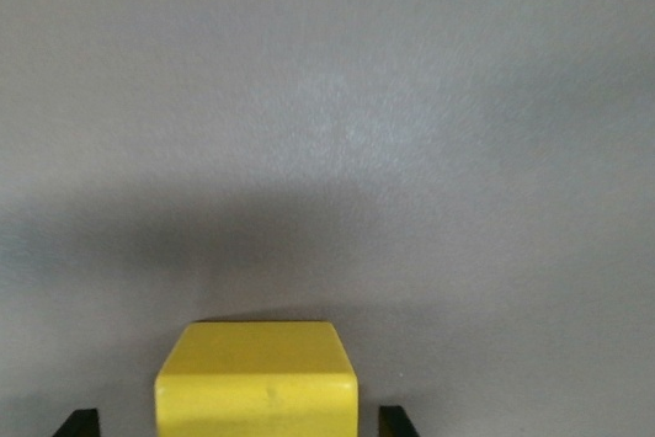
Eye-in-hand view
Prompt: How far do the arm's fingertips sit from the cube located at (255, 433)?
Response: About 49 millimetres.

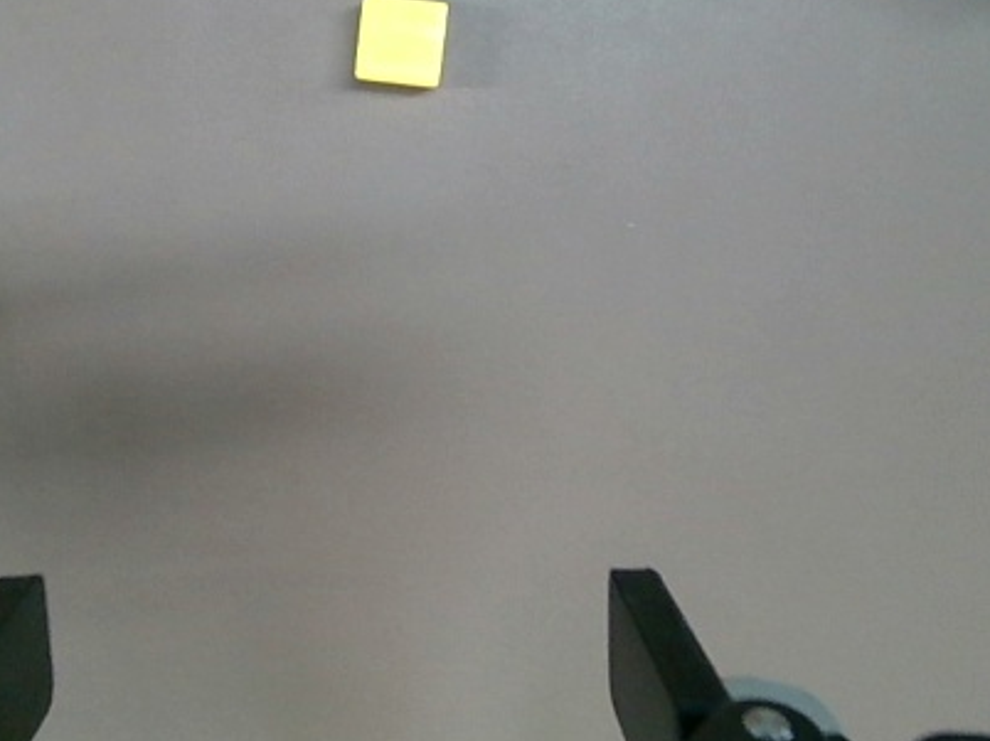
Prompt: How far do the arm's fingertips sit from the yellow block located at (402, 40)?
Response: About 437 millimetres.

